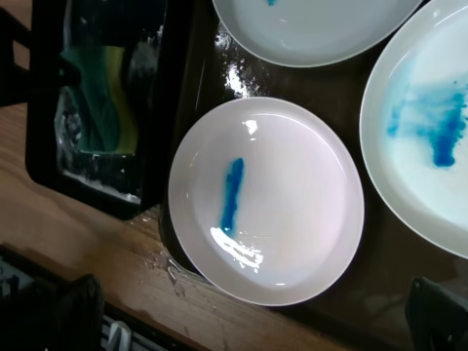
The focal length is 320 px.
If you stood beside the camera facing the same way as the lens, which side is the smeared plate near [464, 126] on, right or left?
right
If the image were rotated a full 360 degrees, which side would the smeared plate near [464, 126] be on, right or left?
right
